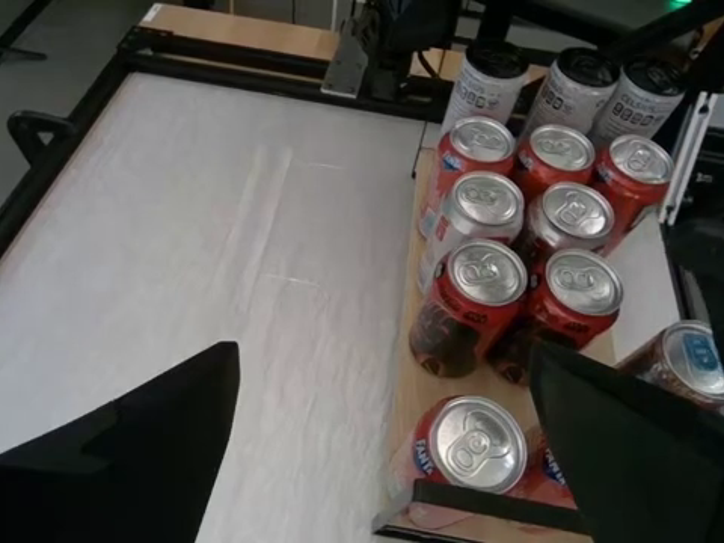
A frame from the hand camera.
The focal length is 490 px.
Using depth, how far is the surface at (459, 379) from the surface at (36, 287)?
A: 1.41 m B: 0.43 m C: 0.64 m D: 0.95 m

B

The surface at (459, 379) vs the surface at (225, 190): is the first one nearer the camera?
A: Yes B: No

A

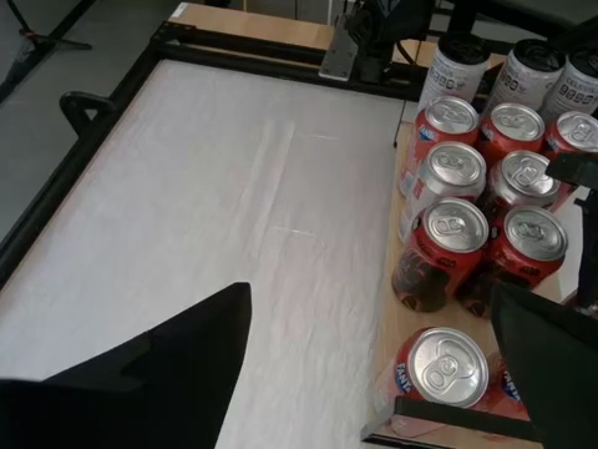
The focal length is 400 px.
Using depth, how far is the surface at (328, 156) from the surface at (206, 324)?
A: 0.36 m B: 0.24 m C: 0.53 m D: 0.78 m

C

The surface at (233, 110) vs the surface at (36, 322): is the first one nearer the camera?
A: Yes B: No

B

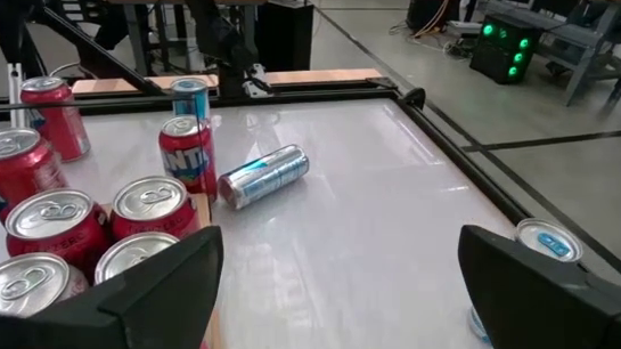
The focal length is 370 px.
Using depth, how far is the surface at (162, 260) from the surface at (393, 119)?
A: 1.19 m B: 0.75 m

B

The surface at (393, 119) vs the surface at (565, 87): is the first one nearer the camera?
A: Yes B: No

A

